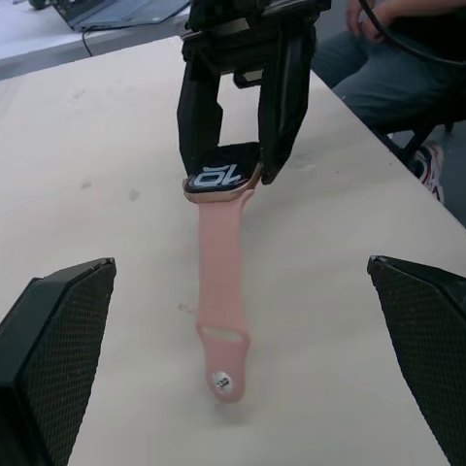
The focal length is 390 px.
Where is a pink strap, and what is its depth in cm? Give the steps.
Location: (221, 325)
Endpoints: (221, 401), (225, 202)
Apparent span = √((225 − 221)² + (401 − 202)²) = 199 px
Actual span ≈ 8.4 cm
Depth = focal length × actual span ÷ apparent span = 390 × 8.4 ÷ 199 = 16.5 cm
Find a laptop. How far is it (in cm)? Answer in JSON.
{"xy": [83, 15], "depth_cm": 85.1}
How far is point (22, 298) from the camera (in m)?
0.071
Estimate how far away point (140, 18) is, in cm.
78.1
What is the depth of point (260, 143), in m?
0.168
